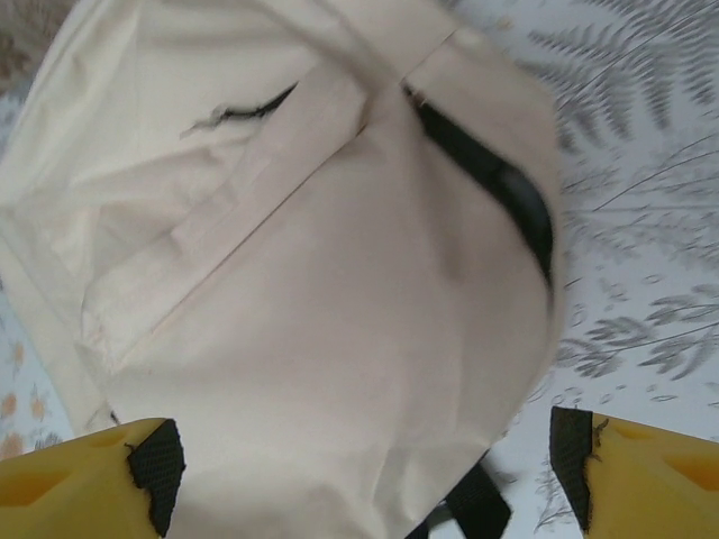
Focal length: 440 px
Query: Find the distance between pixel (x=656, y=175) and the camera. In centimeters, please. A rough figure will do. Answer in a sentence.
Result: I'd estimate 22 cm.
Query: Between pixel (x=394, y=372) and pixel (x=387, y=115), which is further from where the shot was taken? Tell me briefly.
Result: Looks like pixel (x=387, y=115).
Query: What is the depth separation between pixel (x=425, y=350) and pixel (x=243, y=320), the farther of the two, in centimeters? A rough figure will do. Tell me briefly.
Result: Something like 5 cm.
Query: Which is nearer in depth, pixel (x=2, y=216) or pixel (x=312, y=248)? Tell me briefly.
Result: Pixel (x=312, y=248).
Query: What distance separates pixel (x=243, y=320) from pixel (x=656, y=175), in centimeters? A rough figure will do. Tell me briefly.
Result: Approximately 23 cm.
